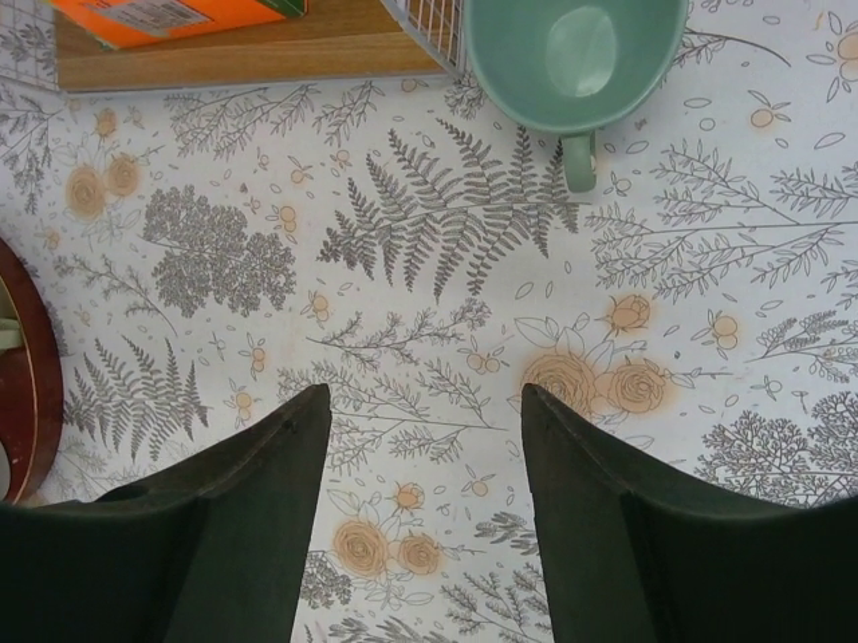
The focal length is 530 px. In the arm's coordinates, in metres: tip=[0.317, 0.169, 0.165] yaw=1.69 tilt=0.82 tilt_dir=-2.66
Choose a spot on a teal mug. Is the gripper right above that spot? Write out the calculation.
Teal mug: pixel (574, 54)
Spot straight below the gripper: (525, 330)
Error right in the image ~ 0.023 m
Error up in the image ~ 0.140 m
Image right, in the arm's axes = (cos(yaw), sin(yaw)) = (cos(1.69), sin(1.69)) = (-0.119, 0.993)
Image up, in the arm's axes = (-sin(yaw), cos(yaw)) = (-0.993, -0.119)
Move = error right * image right + error up * image up = 0.023 * (-0.119, 0.993) + 0.140 * (-0.993, -0.119) = (-0.142, 0.006) m
New position = tip + move = (0.317, 0.169) + (-0.142, 0.006) = (0.175, 0.175) m
Distance to move = sqrt((-0.142)**2 + 0.006**2) = 0.142 m
Lined up (within 0.02 m)? 0.142 >= 0.02, so no
